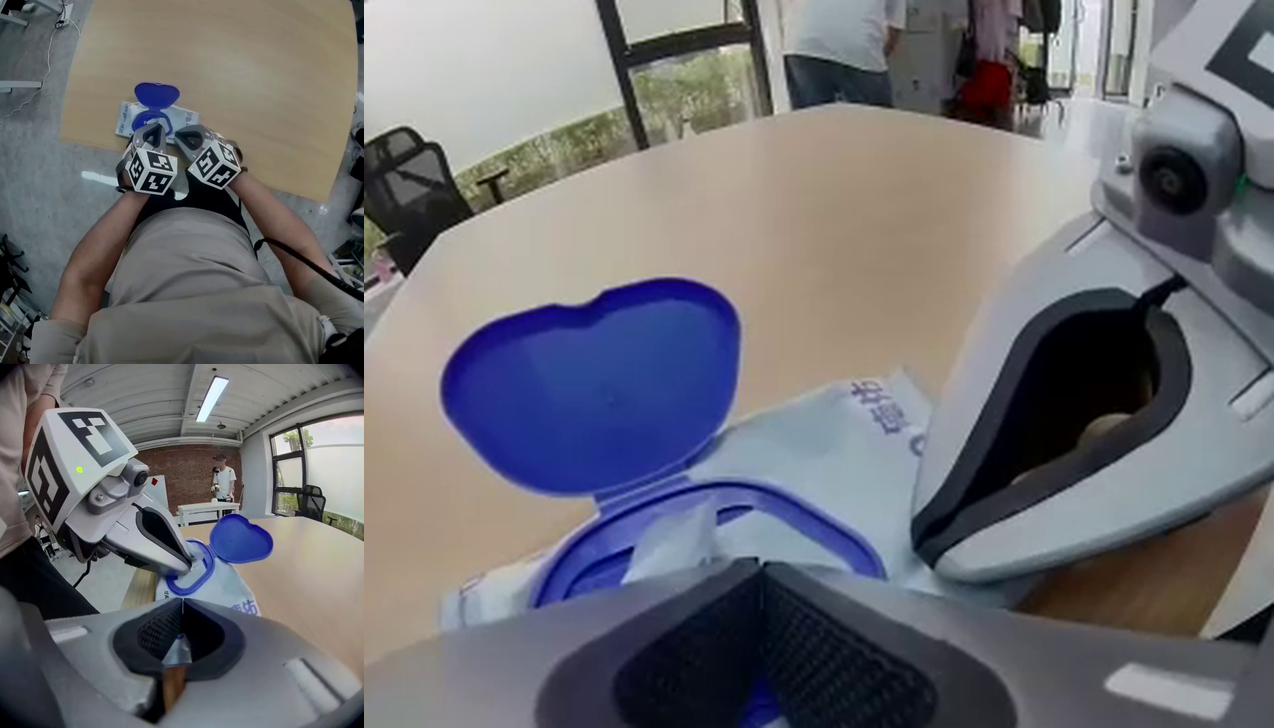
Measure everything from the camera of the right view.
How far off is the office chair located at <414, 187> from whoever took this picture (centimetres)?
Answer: It's roughly 125.1 centimetres from the lens.
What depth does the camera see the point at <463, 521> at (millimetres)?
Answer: The point at <463, 521> sits about 155 millimetres away.
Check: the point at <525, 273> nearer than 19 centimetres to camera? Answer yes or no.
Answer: no
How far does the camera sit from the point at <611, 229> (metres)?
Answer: About 0.424 metres.
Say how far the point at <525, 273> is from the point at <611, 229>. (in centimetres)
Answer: approx 11.7 centimetres
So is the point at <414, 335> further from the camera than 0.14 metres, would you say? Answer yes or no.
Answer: yes
